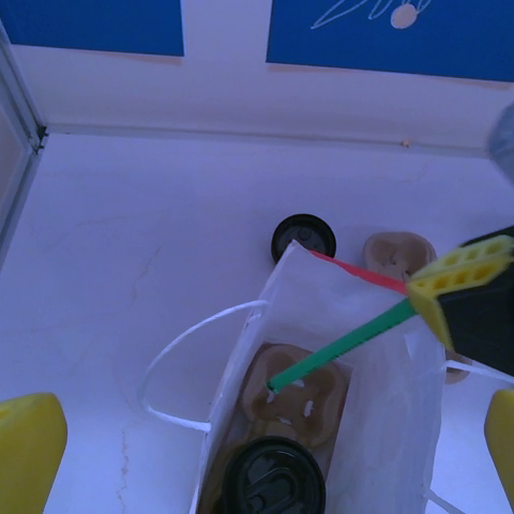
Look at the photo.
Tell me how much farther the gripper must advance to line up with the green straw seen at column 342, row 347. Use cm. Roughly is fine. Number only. 17
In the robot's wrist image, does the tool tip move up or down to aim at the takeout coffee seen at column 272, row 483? down
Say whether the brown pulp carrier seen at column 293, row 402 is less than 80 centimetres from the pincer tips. Yes.
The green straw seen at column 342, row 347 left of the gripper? No.
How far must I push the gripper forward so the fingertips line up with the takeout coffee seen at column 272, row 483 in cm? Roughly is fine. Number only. 16
